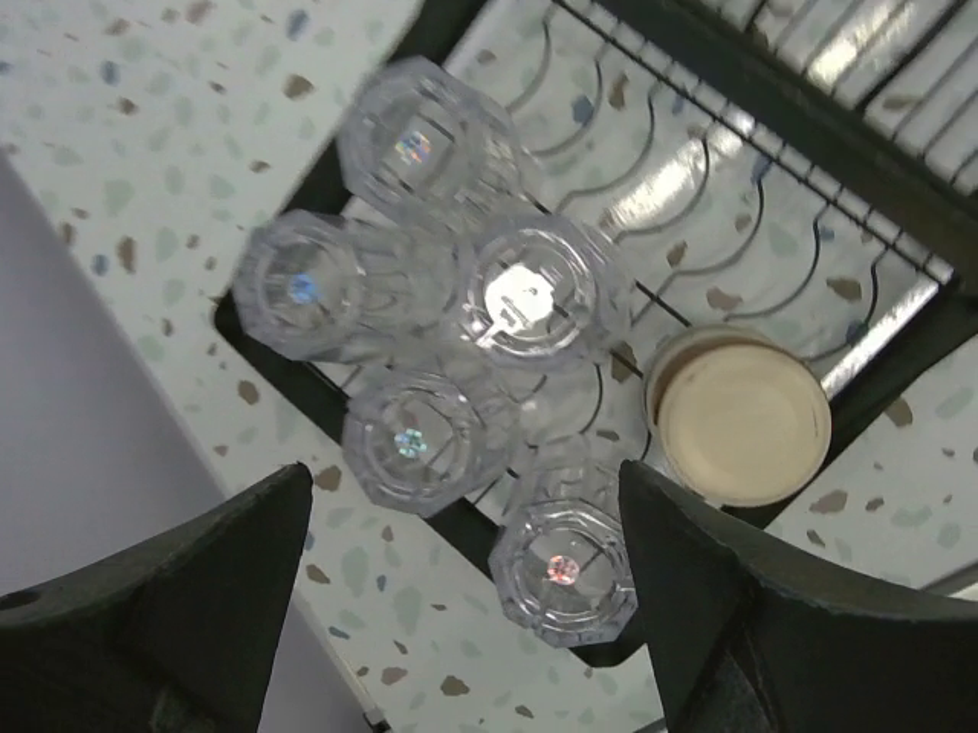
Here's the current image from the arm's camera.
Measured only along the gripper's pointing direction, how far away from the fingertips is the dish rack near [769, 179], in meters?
0.210 m

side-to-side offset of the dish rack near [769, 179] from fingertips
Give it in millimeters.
Right by 157 mm

